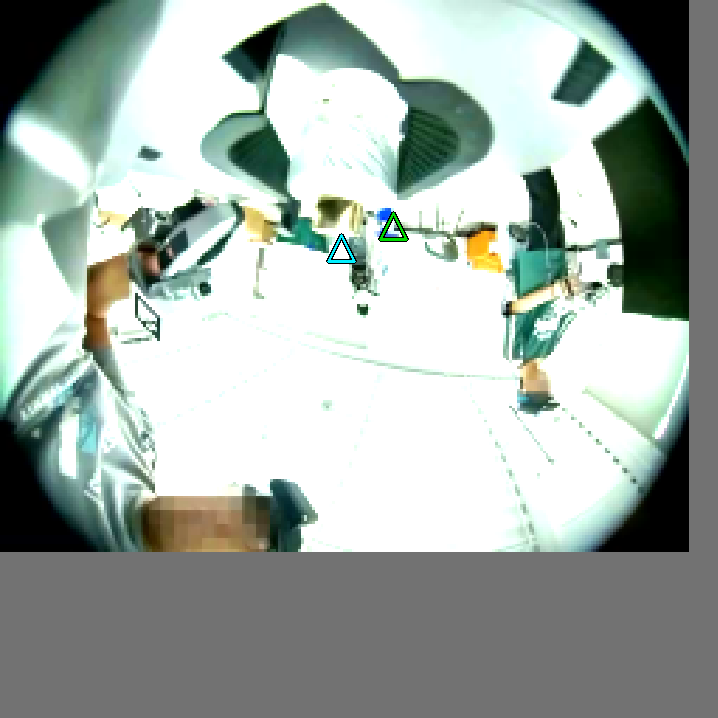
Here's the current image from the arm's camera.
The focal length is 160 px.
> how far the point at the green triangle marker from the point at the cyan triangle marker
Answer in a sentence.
The distance of the point at the green triangle marker from the point at the cyan triangle marker is about 1.01 metres.
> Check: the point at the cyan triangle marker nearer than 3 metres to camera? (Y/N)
Y
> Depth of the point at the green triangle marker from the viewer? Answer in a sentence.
Along the camera's viewing axis, the point at the green triangle marker is 2.71 metres out.
